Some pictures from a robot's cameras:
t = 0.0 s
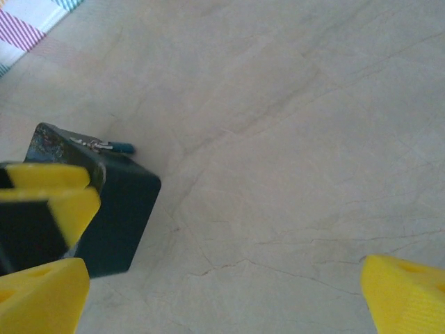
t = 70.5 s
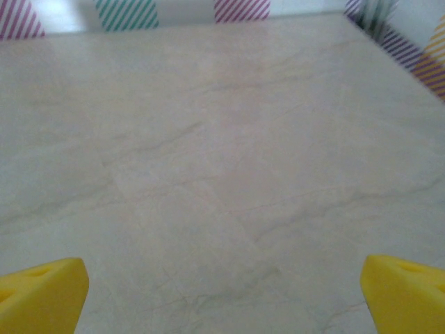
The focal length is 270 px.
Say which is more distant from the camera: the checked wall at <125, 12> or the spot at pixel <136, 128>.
the checked wall at <125, 12>
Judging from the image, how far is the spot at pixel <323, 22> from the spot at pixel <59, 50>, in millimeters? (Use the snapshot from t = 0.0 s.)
495 mm
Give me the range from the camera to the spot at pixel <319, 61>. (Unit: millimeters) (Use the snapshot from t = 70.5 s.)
334 mm
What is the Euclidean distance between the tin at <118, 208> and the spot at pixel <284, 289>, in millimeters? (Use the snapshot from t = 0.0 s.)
170 mm
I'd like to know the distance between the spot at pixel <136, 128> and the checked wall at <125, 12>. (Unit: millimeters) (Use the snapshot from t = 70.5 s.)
260 mm
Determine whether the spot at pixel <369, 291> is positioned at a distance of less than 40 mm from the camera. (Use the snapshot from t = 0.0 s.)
no
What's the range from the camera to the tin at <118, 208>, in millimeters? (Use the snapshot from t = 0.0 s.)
269 mm
